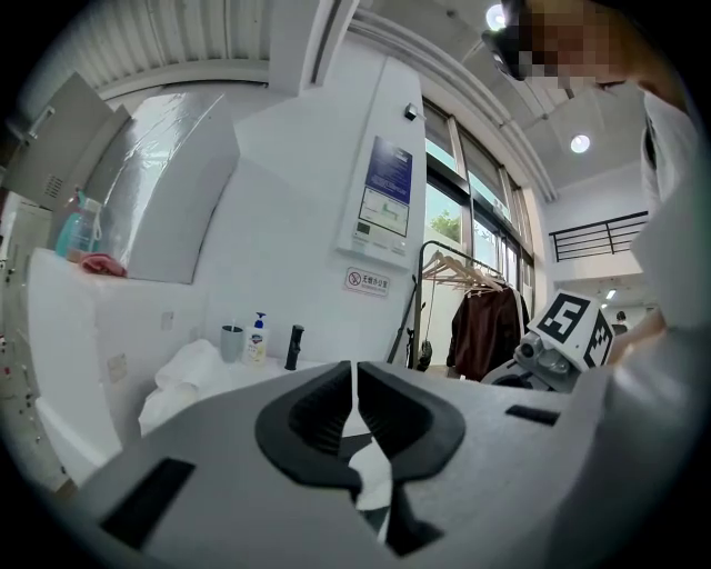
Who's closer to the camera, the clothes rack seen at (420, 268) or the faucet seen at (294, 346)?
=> faucet
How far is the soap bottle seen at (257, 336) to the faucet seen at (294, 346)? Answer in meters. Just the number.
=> 0.146
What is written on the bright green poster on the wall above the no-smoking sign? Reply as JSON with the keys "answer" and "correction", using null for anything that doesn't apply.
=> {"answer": null, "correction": "The poster above the no-smoking sign is blue and white, not bright green."}
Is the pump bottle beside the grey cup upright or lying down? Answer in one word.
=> Upright
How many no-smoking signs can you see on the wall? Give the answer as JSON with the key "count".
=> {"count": 1}
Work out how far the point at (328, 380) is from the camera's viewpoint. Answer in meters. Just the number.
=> 0.077
